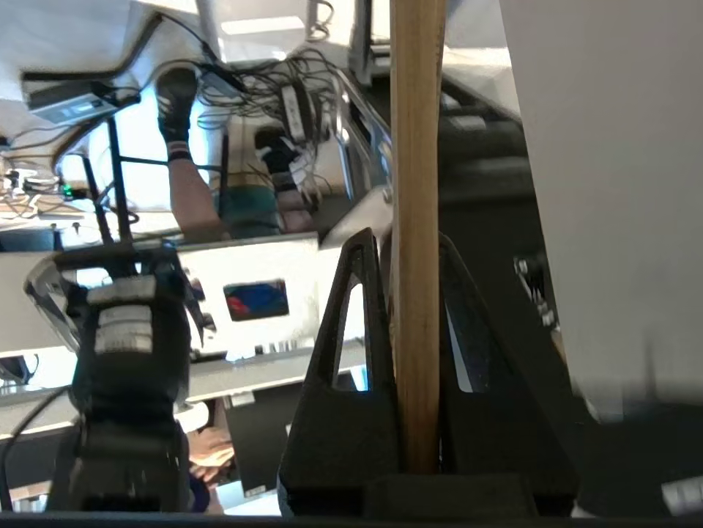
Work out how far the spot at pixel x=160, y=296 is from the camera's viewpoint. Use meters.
~0.369 meters

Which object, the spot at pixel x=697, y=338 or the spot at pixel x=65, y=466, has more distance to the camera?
the spot at pixel x=65, y=466

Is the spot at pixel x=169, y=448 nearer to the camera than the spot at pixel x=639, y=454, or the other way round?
the spot at pixel x=639, y=454

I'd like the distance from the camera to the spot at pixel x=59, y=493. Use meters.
~0.300 meters

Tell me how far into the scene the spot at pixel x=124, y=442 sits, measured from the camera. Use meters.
~0.318 meters

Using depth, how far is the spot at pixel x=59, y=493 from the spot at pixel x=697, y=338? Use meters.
~0.353 meters

